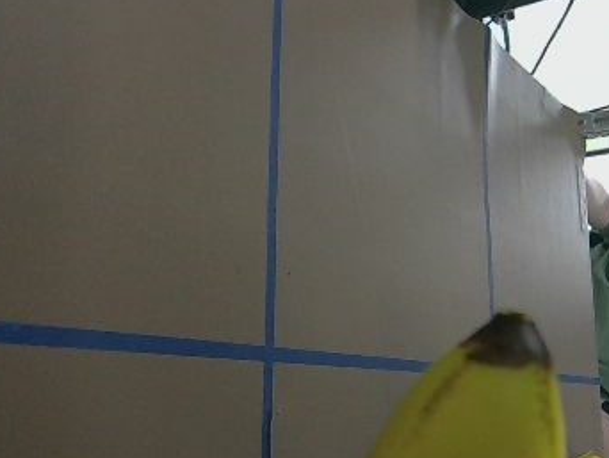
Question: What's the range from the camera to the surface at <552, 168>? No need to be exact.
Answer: Around 114 cm.

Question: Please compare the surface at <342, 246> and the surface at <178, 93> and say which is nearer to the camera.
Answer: Going with the surface at <178, 93>.

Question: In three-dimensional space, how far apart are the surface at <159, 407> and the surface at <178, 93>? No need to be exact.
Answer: Just about 19 cm.

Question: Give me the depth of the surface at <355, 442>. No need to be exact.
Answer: Estimated at 64 cm.

